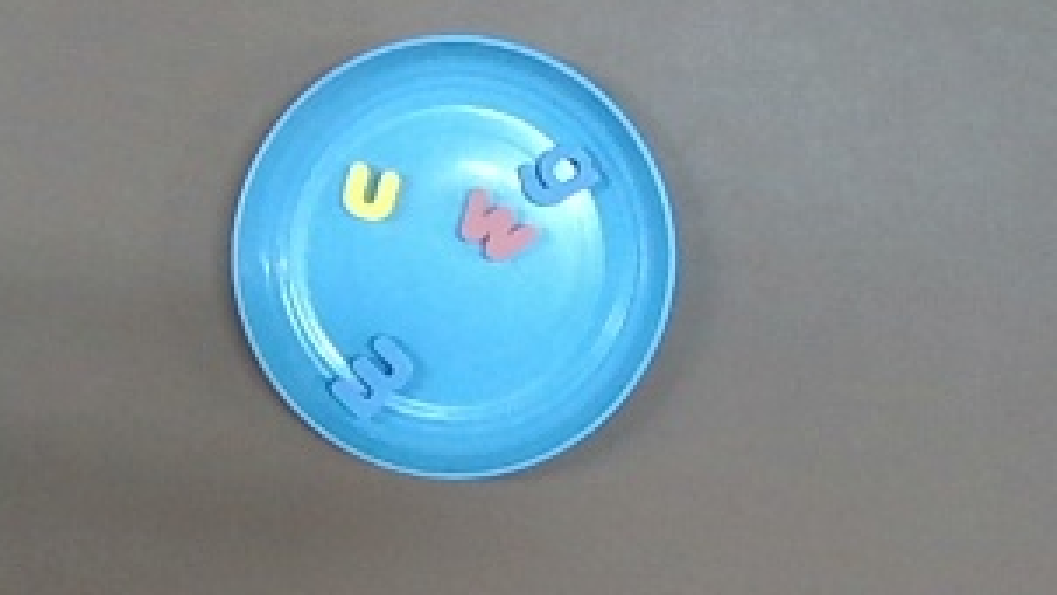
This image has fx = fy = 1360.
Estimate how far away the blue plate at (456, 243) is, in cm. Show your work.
Real size ~ 19.7 cm
Edges: (455, 36), (455, 477)
Apparent size = 477 - 36 = 441 px
Distance from the camera = focal length * real size / apparent size = 1360 * 19.7 / 441 = 60.8 cm
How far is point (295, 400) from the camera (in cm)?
61.4
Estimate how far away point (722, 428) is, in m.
0.629
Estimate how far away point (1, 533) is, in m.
0.647
